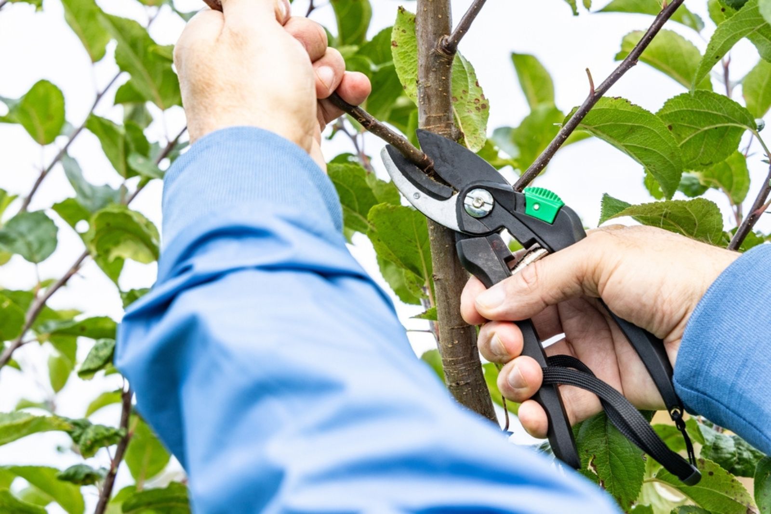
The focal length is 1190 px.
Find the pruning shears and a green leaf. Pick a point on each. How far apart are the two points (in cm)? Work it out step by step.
Pruning shears: pixel (493, 262), depth ≈ 60.6 cm
Green leaf: pixel (460, 79), depth ≈ 65.9 cm
Offset in the image plane ≈ 10.2 cm
Depth offset = 65.9 - 60.6 = 5.3 cm
Total distance = sqrt(offset in the image plane^2 + depth offset^2) = sqrt(10.2^2 + 5.3^2) = 11.5 cm
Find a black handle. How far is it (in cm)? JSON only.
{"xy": [548, 395], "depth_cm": 59.6}
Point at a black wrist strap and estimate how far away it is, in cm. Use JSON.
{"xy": [624, 416], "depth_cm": 58.5}
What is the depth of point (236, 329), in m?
0.401
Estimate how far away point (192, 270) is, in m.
0.426
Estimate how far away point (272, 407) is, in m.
0.389
